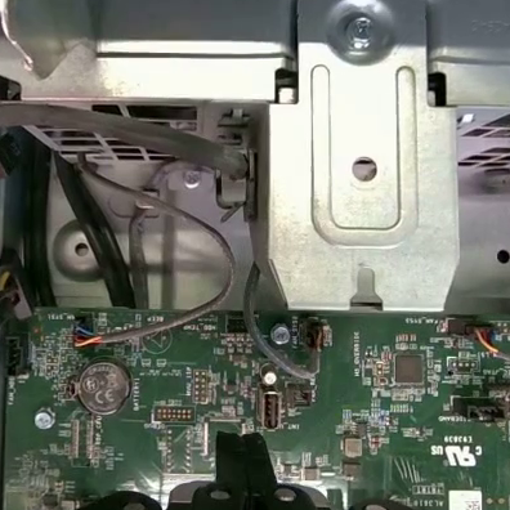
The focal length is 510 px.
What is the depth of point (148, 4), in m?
0.133
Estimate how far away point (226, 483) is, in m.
0.105
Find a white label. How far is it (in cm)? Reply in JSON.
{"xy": [464, 501], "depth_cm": 20.2}
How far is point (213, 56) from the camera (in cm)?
13.3
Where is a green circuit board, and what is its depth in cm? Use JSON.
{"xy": [412, 417], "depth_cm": 20.4}
